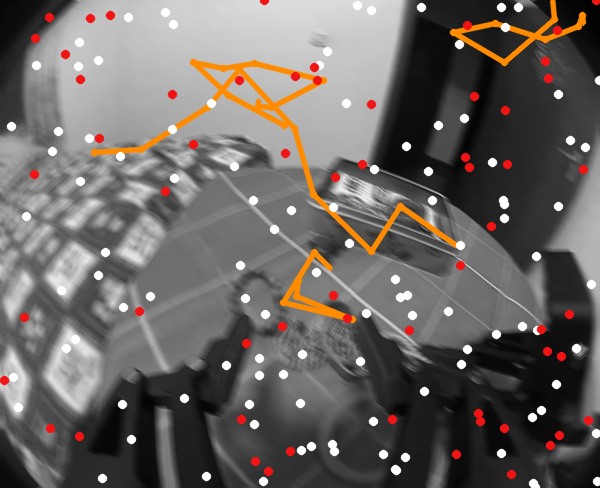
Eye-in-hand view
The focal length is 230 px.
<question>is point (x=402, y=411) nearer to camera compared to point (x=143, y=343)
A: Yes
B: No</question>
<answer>A</answer>
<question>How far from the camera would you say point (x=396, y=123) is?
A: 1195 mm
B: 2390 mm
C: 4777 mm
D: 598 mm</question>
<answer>B</answer>
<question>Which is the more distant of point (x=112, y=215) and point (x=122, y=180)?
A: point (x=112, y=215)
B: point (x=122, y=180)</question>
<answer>B</answer>
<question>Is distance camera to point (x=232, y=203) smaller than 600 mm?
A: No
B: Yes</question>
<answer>B</answer>
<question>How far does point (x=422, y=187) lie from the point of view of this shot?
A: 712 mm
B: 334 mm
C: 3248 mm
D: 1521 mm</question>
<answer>B</answer>
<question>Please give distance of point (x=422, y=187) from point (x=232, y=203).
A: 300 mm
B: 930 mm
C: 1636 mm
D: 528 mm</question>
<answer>A</answer>
